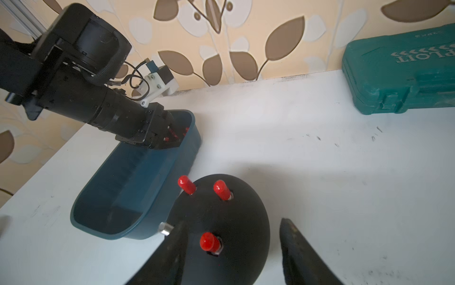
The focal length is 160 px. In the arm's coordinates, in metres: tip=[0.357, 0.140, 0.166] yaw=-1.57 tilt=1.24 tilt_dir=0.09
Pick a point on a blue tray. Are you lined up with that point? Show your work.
Blue tray: at (122, 205)
Spot straight below the gripper: (252, 255)
Offset right in the image ≈ -0.283 m
Offset up in the image ≈ 0.109 m
Image right, in the arm's axes = (cos(yaw), sin(yaw)) = (cos(-1.57), sin(-1.57)) = (0.001, -1.000)
Image up, in the arm's axes = (-sin(yaw), cos(yaw)) = (1.000, 0.001)
Move = offset right × image right + offset up × image up = -0.283 × (0.001, -1.000) + 0.109 × (1.000, 0.001) = (0.109, 0.283) m
New position = tip + move = (0.357, 0.140) + (0.109, 0.283) = (0.466, 0.423) m
Distance to move = √(0.109² + 0.283²) = 0.303 m
Lined up (within 0.02 m)? 0.303 ≥ 0.02, so no
